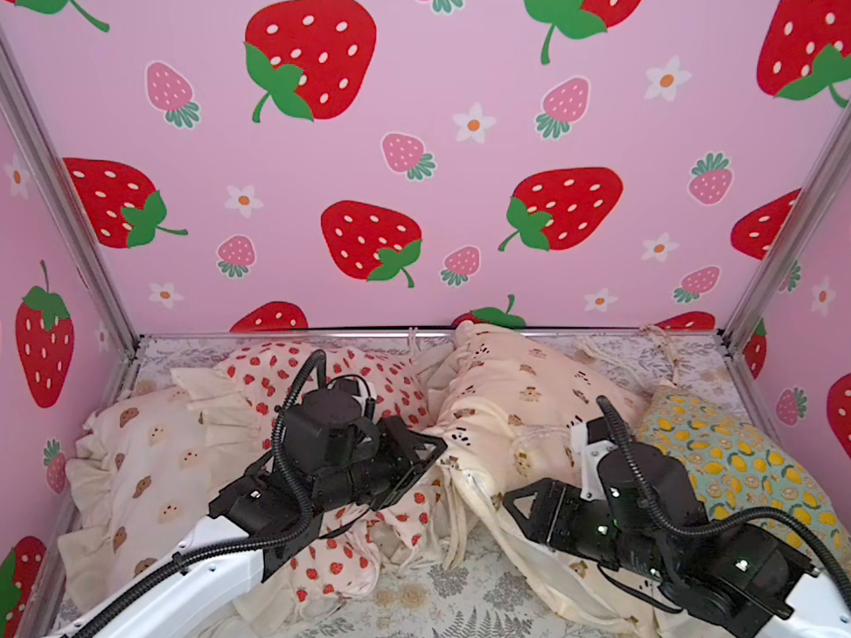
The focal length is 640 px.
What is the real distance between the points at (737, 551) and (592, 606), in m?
0.325
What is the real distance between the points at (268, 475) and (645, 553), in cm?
35.2
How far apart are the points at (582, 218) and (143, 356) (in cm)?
84.6
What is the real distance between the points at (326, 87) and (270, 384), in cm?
43.8
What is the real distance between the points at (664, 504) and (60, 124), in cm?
97.1
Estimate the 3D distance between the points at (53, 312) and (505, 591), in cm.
83.0
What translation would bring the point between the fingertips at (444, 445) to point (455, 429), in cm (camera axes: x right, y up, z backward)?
1.6, 1.7, -4.1
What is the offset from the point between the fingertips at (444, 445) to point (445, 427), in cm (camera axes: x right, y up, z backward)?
0.4, 1.9, -4.7
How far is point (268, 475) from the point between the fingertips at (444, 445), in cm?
23.1
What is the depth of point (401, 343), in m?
1.236
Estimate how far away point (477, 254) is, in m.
1.160
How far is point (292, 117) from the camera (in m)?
0.955
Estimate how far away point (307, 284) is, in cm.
119.4
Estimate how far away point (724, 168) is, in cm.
101.0
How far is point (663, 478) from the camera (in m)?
0.521
